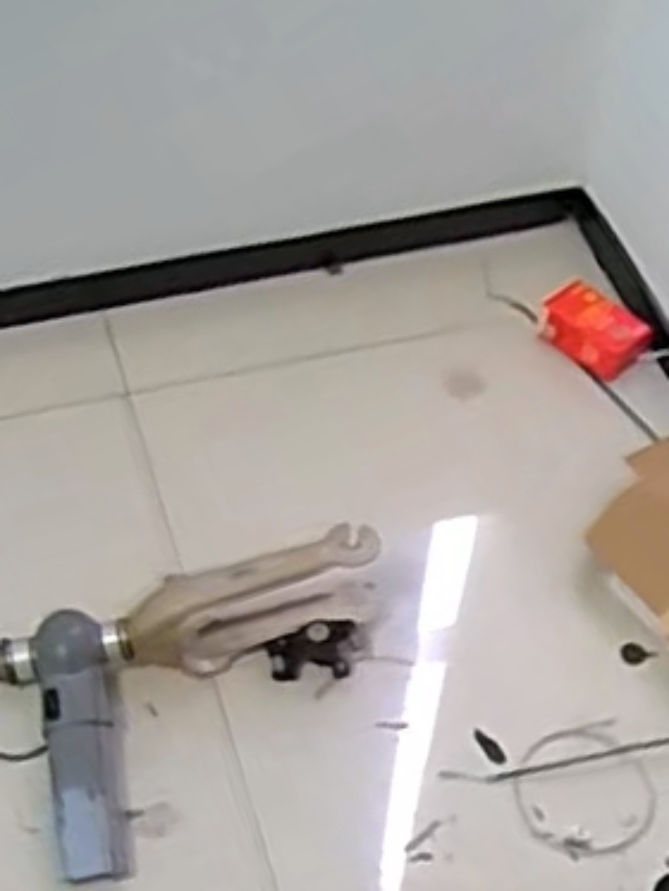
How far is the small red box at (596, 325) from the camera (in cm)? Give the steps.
Endpoints: (547, 295), (635, 362)
Actual size ≈ 12.2 cm
Apparent size = √((635 − 547)² + (362 − 295)²) = 111 px
Focal length ≈ 1390 px
Distance = focal length × actual size ÷ apparent size = 1390 × 12.2 ÷ 111 = 152.8 cm
